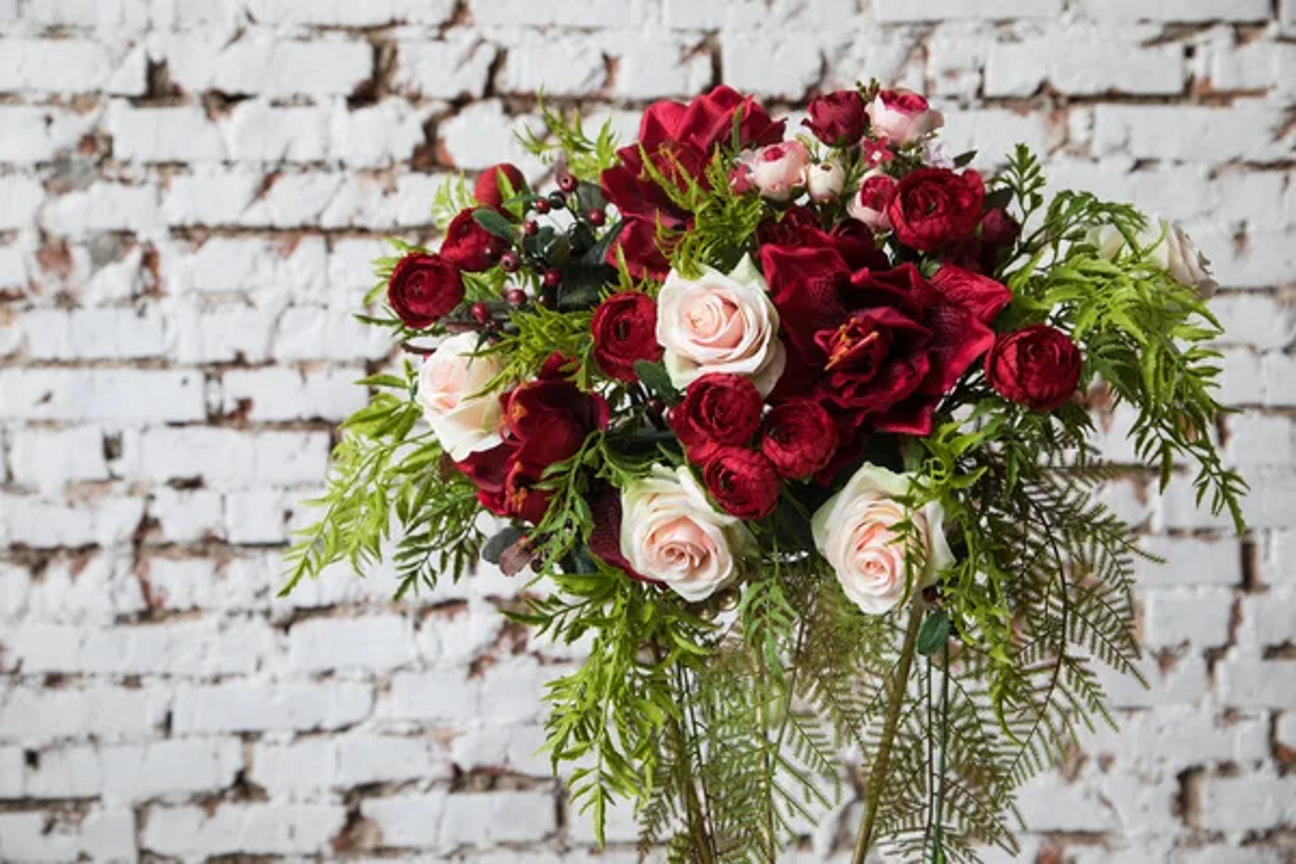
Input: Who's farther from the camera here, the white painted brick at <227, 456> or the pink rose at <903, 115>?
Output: The white painted brick.
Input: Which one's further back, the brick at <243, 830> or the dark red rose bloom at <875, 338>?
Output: The brick.
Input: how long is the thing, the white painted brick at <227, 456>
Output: 0.7 feet.
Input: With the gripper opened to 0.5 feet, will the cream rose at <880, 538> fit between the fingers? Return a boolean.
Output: True
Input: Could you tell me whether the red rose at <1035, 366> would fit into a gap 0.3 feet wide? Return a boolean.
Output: True
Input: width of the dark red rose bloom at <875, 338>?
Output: 0.4 feet.
